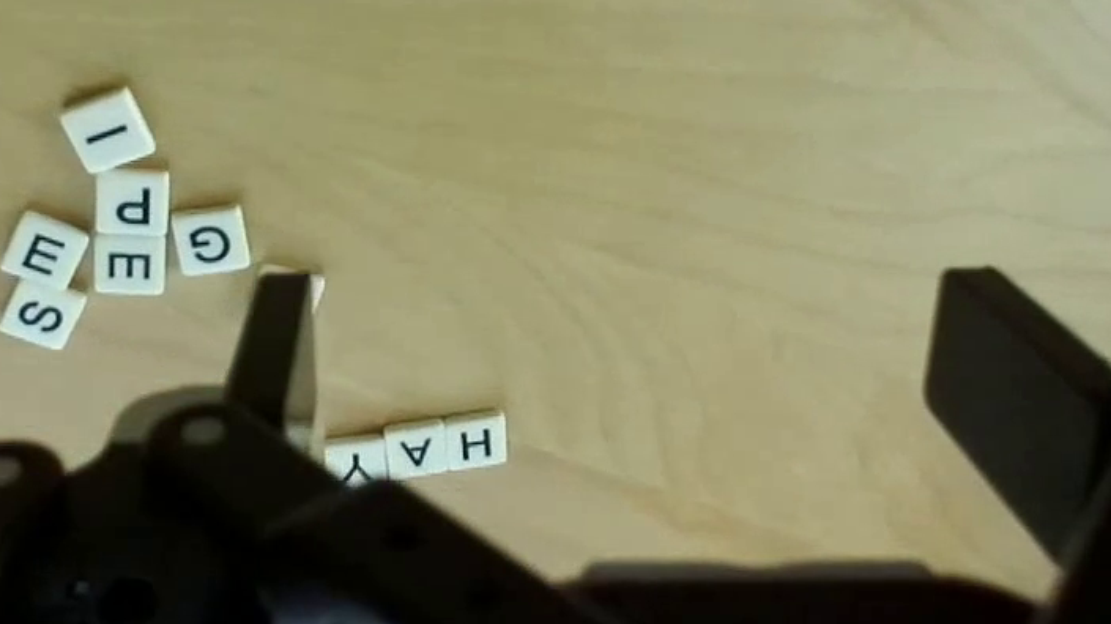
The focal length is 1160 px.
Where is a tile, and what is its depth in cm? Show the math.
Location: (107, 126)
Edge pixels: (72, 145), (143, 118)
Apparent span = √((143 - 72)² + (145 - 118)²) = 76 px
True span ≈ 1.9 cm
Depth = focal length · true span / apparent span = 1160 · 1.9 / 76 = 29.0 cm
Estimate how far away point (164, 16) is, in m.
0.289
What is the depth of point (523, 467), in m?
0.369
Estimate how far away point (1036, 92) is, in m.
0.328
